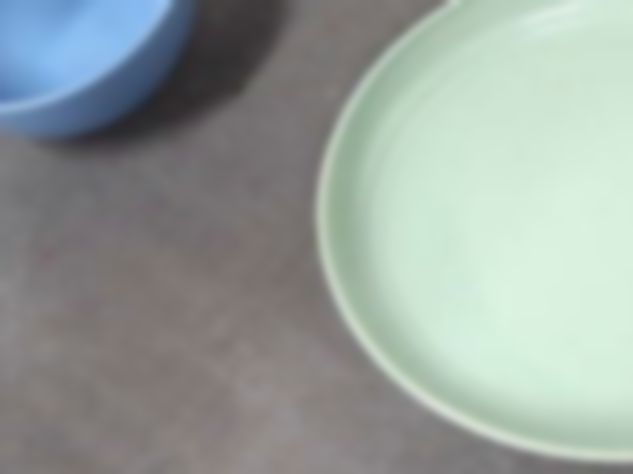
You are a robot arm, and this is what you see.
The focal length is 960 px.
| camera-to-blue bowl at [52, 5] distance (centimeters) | 47 |
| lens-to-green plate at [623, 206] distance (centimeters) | 36 |
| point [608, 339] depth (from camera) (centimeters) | 34 |
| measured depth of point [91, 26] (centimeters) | 47 |
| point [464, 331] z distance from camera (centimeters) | 35 |
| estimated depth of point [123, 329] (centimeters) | 39 |
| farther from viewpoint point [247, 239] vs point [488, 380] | point [247, 239] |
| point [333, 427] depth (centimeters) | 35 |
